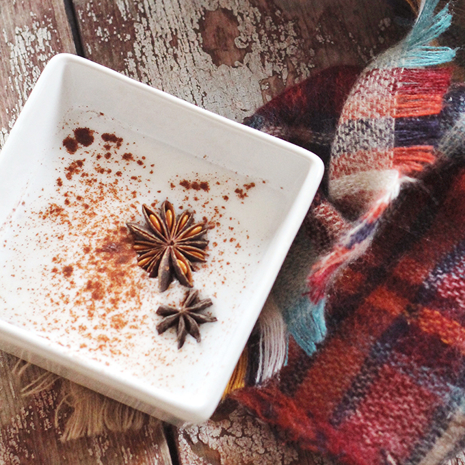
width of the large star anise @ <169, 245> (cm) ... 2.8
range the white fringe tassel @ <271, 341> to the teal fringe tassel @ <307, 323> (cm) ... 1.7
